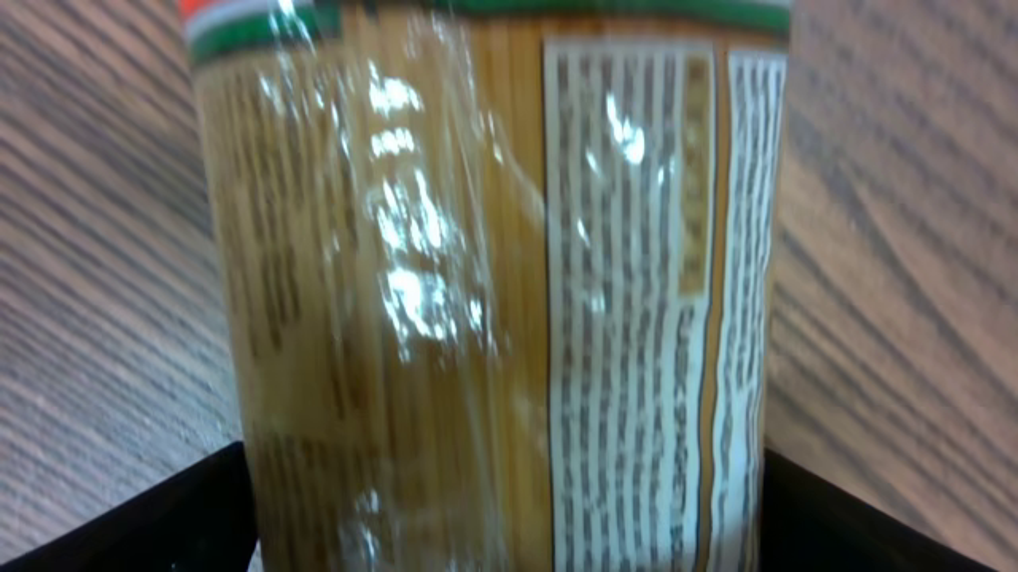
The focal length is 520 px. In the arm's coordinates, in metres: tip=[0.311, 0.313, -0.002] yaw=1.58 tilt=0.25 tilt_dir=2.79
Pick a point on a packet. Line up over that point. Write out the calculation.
Packet: pixel (493, 159)
Where the gripper would land: (500, 455)
Error right in the image ≈ -0.003 m
Error up in the image ≈ 0.055 m
Image right, in the arm's axes = (cos(yaw), sin(yaw)) = (cos(1.58), sin(1.58)) = (-0.009, 1.000)
Image up, in the arm's axes = (-sin(yaw), cos(yaw)) = (-1.000, -0.009)
Move = error right × image right + error up × image up = -0.003 × (-0.009, 1.000) + 0.055 × (-1.000, -0.009) = (-0.055, -0.003) m
New position = tip + move = (0.311, 0.313) + (-0.055, -0.003) = (0.256, 0.310) m
Length of the move = √((-0.055)² + (-0.003)²) = 0.055 m
Lined up before the move (within 0.02 m)? 0.055 ≥ 0.02, so no
